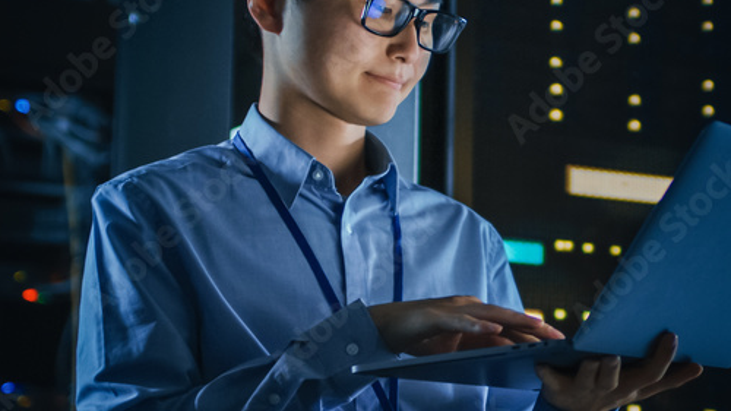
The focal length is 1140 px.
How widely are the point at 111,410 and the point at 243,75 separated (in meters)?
0.82

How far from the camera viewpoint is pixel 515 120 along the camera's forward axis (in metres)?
1.79

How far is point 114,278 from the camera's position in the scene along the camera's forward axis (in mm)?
1246

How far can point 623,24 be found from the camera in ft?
6.35

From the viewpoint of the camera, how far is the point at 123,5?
2.26 m

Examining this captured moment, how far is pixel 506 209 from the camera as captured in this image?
1.78m

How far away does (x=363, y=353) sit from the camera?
45.2 inches

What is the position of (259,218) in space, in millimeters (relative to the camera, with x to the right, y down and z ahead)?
(-123, 16, 1364)

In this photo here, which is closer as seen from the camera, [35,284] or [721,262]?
[721,262]

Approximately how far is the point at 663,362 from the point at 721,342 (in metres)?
0.10

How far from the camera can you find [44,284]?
3.44m

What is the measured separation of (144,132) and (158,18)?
207mm

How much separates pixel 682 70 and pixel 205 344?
1087 millimetres

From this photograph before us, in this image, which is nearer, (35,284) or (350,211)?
(350,211)

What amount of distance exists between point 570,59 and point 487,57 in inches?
6.9

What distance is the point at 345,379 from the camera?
115cm

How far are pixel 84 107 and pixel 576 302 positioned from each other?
87.1 inches

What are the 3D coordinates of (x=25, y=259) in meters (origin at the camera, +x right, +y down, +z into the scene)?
(-0.98, 0.16, 3.46)

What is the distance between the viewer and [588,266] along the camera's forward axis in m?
1.84

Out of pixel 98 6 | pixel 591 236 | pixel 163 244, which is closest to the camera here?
pixel 163 244

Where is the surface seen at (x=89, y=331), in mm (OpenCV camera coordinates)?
(-292, 134, 1257)

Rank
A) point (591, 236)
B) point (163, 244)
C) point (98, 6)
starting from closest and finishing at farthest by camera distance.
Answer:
point (163, 244) → point (591, 236) → point (98, 6)

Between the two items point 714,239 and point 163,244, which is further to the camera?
point 163,244
